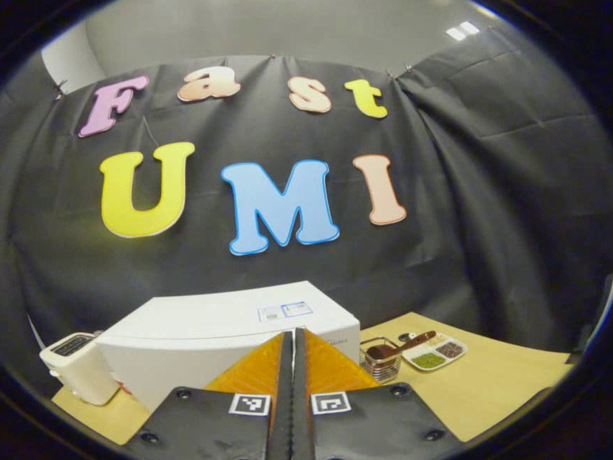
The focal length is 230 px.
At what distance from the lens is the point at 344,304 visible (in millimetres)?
718

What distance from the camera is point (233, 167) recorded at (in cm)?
66.1

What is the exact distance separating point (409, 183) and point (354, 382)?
0.978 meters

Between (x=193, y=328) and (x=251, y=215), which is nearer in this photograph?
(x=193, y=328)

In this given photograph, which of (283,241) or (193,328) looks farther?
(283,241)

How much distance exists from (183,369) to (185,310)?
191 millimetres

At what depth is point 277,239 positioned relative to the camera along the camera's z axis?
2.264 ft

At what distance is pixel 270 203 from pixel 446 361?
0.736 metres

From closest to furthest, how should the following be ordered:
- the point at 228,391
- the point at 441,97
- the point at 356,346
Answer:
the point at 228,391 < the point at 356,346 < the point at 441,97

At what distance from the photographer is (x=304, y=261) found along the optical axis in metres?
0.709

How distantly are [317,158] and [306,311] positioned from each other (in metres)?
0.615

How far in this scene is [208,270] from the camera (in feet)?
2.027

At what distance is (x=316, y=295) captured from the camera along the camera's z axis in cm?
44.9

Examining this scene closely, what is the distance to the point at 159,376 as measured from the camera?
209 mm

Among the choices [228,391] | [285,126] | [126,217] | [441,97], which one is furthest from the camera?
[441,97]

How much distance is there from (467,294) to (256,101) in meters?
1.283

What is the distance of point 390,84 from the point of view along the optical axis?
3.321 feet

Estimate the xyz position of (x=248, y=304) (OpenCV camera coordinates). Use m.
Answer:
(-0.115, 0.171, 0.424)

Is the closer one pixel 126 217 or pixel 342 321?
pixel 342 321

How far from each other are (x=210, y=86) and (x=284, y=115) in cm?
34.6

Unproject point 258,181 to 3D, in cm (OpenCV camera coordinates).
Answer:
(-15.0, -17.6, 68.8)

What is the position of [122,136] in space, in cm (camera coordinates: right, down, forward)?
(-66.4, -39.6, 55.0)

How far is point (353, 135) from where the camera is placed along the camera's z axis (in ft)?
2.799
